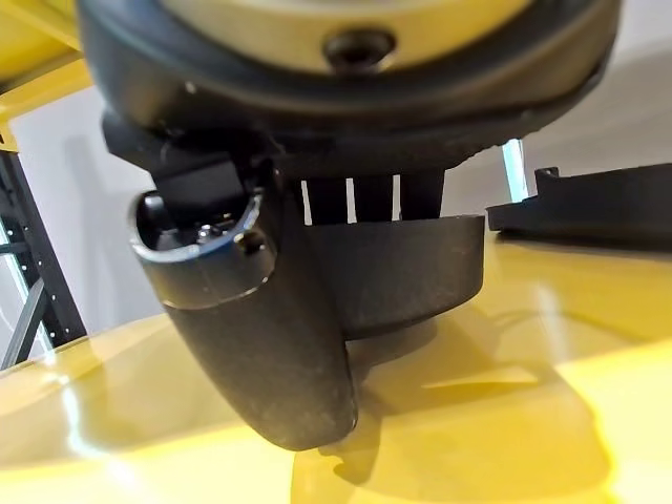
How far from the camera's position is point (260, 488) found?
9.0cm

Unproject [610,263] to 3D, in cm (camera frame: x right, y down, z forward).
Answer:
(15.2, 0.0, 17.3)

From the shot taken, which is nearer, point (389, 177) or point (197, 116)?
point (197, 116)

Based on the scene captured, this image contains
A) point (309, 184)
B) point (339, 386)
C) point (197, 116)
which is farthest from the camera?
point (309, 184)

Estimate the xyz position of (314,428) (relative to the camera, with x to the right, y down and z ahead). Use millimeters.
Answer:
(-5, 41, 77)

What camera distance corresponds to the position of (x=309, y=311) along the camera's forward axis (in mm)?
66

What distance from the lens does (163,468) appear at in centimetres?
11.2

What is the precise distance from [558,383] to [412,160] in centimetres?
7.9

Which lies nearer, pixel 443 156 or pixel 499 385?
pixel 443 156

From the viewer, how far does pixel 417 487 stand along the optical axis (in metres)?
0.075

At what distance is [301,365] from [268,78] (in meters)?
0.054

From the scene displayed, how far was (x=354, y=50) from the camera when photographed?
0.044 m

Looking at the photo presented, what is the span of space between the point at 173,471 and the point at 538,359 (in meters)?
0.129

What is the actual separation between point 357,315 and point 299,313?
0.076 feet

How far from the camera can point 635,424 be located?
7.4 centimetres

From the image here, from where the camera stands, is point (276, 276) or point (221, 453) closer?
point (276, 276)

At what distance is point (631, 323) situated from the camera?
0.111 meters

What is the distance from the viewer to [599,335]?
11.0 cm

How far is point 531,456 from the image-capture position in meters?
0.074

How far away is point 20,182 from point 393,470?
0.817m

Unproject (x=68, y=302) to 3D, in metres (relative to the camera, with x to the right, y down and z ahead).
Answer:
(-0.516, 0.078, 0.611)

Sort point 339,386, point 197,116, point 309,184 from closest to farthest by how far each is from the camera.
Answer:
point 197,116
point 339,386
point 309,184

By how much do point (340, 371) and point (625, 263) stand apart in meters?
0.181
